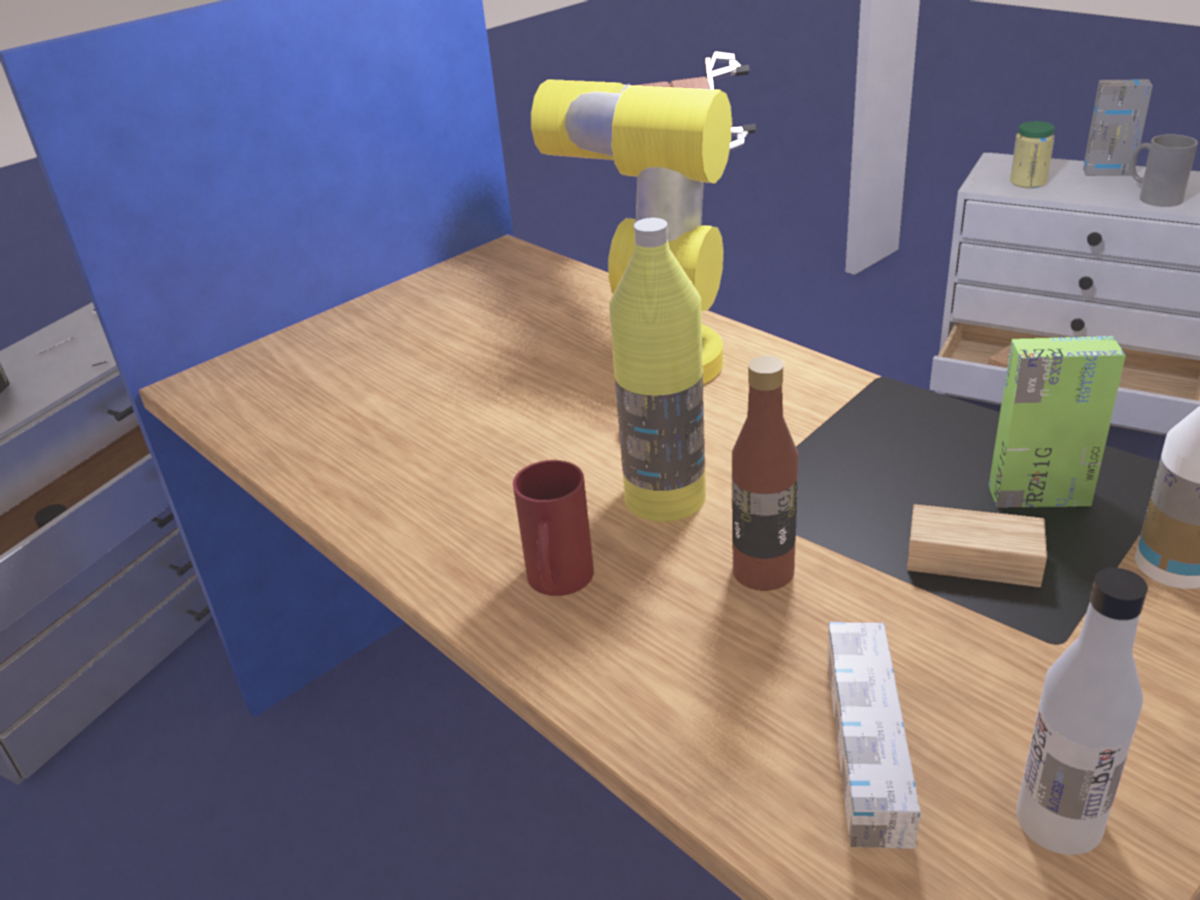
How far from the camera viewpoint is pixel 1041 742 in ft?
2.401

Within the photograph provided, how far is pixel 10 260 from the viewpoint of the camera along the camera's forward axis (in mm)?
3563

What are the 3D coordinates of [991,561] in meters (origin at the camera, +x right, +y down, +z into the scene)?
(0.363, 0.103, 0.989)

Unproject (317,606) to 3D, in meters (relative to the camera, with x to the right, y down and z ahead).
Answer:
(-0.475, 0.263, 1.795)

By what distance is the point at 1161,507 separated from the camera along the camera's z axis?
953 mm

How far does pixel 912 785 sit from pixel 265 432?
0.885 meters

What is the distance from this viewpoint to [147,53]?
1288mm

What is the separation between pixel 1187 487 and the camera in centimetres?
92.2

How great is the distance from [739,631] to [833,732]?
13.7 centimetres

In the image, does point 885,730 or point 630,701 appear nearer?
point 885,730

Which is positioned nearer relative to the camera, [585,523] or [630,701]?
[630,701]

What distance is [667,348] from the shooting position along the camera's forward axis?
3.278 ft

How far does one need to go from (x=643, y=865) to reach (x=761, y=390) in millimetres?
872

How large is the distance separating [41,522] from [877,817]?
143.4 centimetres

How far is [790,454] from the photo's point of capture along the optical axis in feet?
3.091

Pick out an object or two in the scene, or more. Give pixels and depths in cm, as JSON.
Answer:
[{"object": "box", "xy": [1054, 420], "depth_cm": 102.7}, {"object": "block", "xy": [977, 545], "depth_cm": 98.8}]

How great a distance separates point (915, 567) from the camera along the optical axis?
1018 millimetres

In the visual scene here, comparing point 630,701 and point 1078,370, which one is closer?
point 630,701
